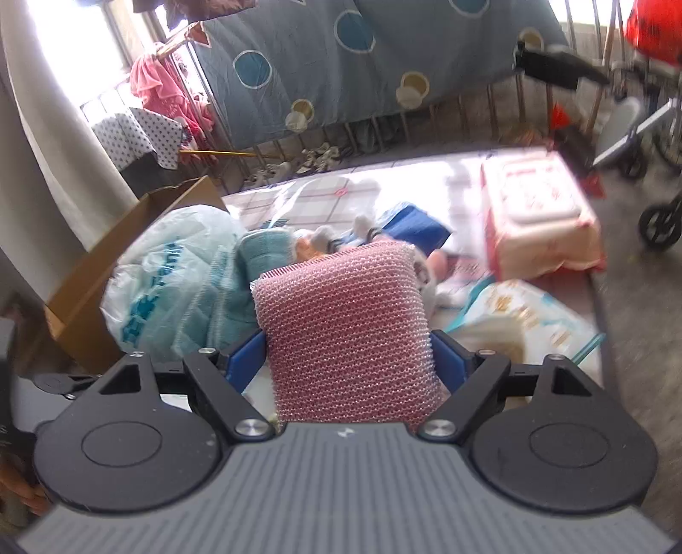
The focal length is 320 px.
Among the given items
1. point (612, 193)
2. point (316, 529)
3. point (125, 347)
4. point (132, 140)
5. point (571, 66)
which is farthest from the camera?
point (132, 140)

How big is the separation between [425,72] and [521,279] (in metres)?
1.264

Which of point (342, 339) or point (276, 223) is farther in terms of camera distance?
point (276, 223)

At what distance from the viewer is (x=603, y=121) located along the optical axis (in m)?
0.896

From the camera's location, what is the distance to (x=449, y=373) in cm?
10.1

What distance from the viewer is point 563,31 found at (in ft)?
2.772

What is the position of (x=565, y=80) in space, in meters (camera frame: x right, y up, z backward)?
(0.667, 0.551, -0.683)

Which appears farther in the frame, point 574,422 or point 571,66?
point 571,66

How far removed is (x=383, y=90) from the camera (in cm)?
131.5

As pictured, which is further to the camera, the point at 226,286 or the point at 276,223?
the point at 276,223

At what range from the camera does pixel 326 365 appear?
0.371 ft

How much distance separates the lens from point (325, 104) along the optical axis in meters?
1.437

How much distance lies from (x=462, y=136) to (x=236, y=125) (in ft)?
4.033

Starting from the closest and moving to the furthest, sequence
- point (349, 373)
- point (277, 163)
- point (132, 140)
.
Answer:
point (349, 373) < point (132, 140) < point (277, 163)

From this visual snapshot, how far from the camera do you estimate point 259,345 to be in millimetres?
116

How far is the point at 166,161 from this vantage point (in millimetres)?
1260

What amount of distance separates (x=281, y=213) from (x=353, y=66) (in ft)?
3.580

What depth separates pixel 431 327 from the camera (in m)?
0.280

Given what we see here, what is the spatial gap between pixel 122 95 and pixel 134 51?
1.206 ft

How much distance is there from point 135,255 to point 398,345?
1.169 ft

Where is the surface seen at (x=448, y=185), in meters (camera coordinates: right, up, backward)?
(0.146, 0.109, -0.433)

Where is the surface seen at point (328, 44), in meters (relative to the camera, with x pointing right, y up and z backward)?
(-0.079, 0.982, -1.201)

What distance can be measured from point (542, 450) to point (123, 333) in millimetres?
343
